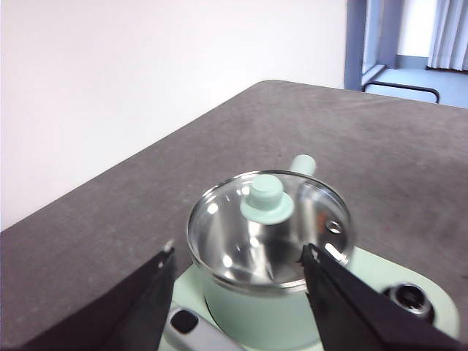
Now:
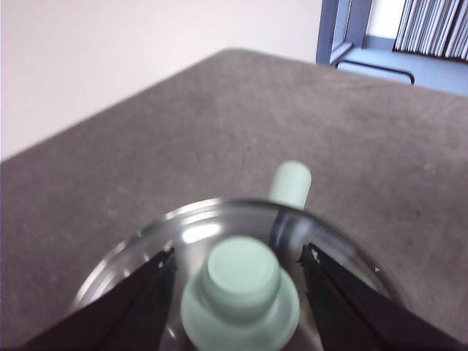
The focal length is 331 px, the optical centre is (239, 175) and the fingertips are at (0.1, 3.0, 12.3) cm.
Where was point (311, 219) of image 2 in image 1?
[307, 178]
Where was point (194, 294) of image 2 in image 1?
[246, 202]
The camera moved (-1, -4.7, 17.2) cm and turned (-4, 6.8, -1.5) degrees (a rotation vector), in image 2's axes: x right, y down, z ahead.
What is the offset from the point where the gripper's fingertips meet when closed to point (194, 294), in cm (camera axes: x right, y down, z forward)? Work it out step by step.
Same point in image 1: (246, 202)
Lens distortion: small
Corrected for the turn = (246, 202) rotated by (4, -6.8, 1.5) degrees = (206, 179)
Shift in y = 179 - 294 = -115 px
Pixels from centre = 179 - 175 = 4 px
Depth = (focal length * move down - pixels from centre * move ahead) / shift = (331 * (-4.7) - 4 * 17.2) / (-115) = (-1555.7 - 68.8) / (-115) = -1624.5 / (-115) = 14.1 cm
Right of the camera = (x - centre x) * depth / focal length = (194 - 239) * 14.1 / 331 = -1.9 cm
Down from the camera = (y - centre y) * depth / focal length = (294 - 175) * 14.1 / 331 = 5.1 cm
From the fingertips = (right, down, depth) - fingertips = (-1.9, 5.1, 14.1) - (0.1, 3.0, 12.3) = (-2.0, 2.1, 1.8) cm
Between the fingers? no
